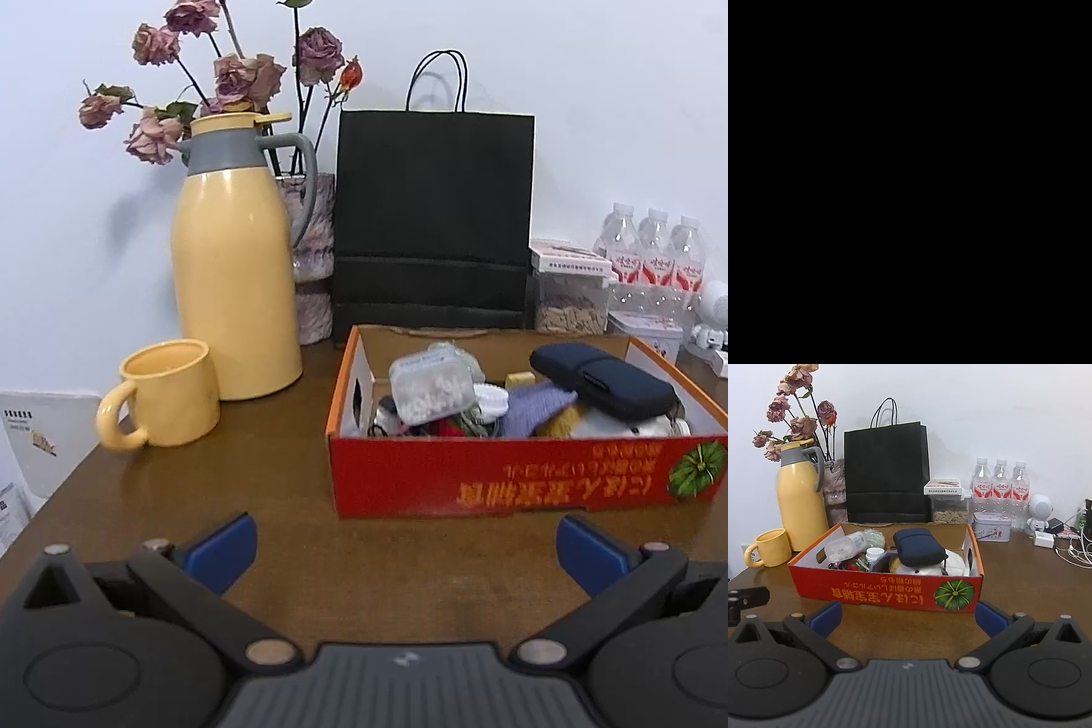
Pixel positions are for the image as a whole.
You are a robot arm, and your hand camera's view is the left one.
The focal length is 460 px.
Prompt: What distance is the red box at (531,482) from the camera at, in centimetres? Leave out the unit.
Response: 29.6

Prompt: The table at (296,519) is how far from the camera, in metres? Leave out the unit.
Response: 0.324

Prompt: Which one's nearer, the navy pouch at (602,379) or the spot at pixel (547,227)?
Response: navy pouch at (602,379)

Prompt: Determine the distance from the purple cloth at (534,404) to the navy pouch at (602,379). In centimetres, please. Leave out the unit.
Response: 6.6

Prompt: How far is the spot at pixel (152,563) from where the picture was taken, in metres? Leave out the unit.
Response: 0.082

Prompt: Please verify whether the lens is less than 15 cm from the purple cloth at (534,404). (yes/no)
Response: No

